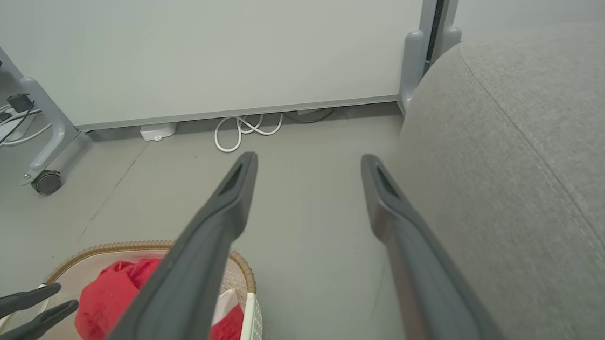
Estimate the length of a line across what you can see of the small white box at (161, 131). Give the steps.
Actual size: about 9.8 cm
Edge pixels: (141, 134), (175, 130)
Size in the image = sqrt((175 - 141)^2 + (134 - 130)^2) = 34 px
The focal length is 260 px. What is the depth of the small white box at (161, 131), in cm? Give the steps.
Depth = focal length * actual size / size in the image = 260 * 9.8 / 34 = 74.9 cm
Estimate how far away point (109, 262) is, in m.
0.364
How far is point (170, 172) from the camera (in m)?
0.674
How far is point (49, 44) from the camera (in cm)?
57.8
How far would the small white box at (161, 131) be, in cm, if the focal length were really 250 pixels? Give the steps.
Depth = focal length * actual size / size in the image = 250 * 9.8 / 34 = 72.1 cm
